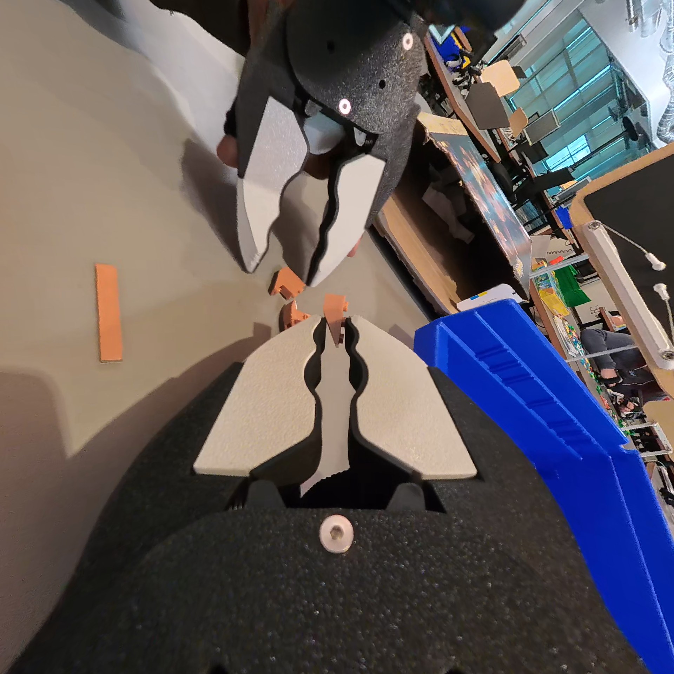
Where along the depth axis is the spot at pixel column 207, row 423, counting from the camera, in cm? approximately 7.4 cm
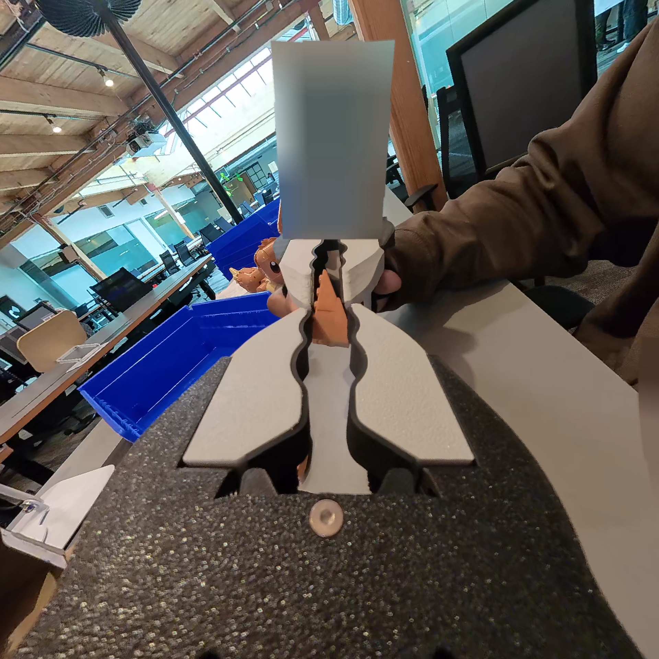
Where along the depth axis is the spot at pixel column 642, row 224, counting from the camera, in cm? approximately 25.4 cm
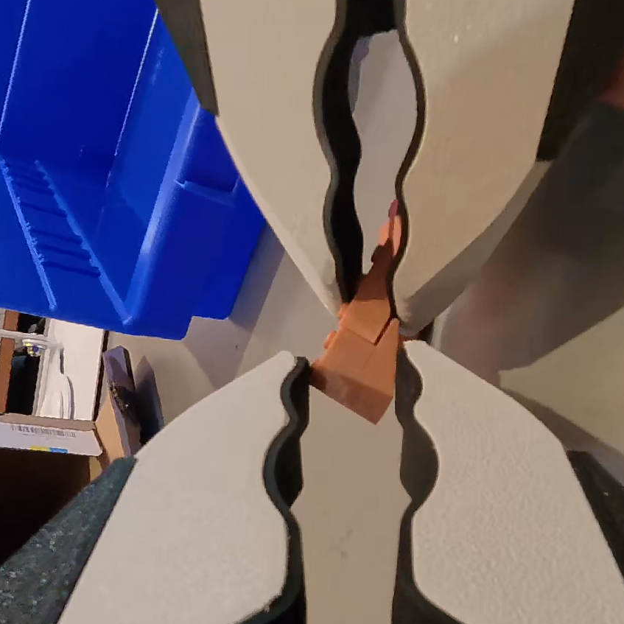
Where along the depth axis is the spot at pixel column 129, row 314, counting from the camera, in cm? approximately 24.7 cm
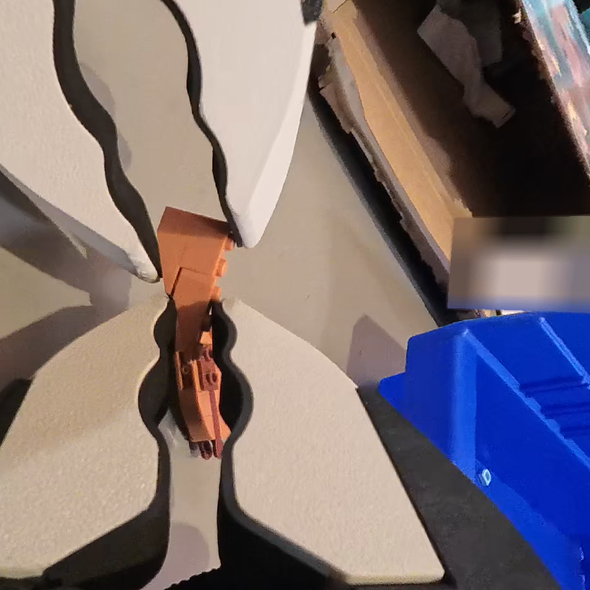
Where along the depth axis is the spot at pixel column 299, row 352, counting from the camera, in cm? approximately 10.7 cm
